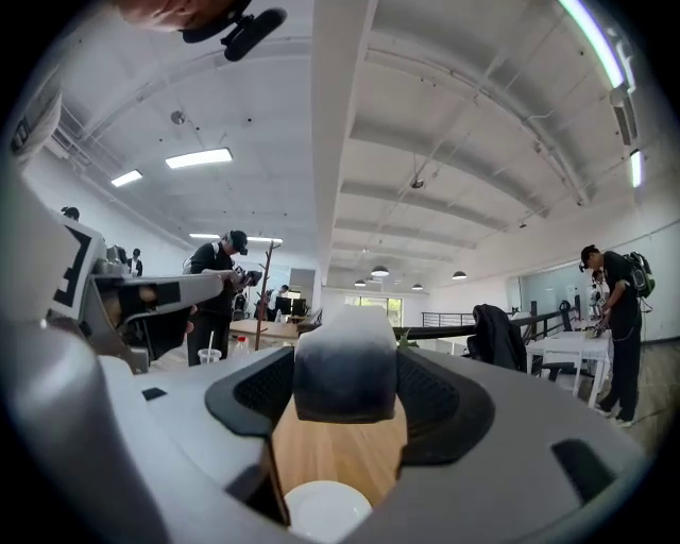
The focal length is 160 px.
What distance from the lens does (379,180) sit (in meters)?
3.076

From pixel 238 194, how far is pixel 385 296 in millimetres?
6329

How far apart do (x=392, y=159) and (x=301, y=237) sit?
4056 mm

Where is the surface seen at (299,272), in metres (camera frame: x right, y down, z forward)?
(-1.588, 0.063, 5.601)

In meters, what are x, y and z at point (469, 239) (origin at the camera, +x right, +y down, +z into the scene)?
(4.539, -1.131, 4.932)

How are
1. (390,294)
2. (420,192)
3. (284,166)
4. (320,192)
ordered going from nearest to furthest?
1. (320,192)
2. (284,166)
3. (420,192)
4. (390,294)

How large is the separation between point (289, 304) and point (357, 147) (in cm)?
376.6

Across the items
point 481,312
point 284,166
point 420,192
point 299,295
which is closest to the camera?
point 481,312

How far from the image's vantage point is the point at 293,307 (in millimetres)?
4119

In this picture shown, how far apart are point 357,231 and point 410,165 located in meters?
2.458

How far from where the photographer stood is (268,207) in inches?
162.66

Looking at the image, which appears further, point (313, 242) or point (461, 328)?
point (313, 242)

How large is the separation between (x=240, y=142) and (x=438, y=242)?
5976mm

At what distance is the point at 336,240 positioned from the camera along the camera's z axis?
579.7 centimetres

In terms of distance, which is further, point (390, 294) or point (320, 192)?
point (390, 294)

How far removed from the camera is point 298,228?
5462 mm

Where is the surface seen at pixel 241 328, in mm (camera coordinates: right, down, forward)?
(-1113, 634, 1531)

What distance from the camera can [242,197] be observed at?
143.72 inches

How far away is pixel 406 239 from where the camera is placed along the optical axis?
5.247 m

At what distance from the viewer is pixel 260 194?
141.30 inches

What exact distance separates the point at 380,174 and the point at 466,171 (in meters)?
1.628

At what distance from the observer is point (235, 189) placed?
3325 mm

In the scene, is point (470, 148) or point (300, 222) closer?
point (470, 148)
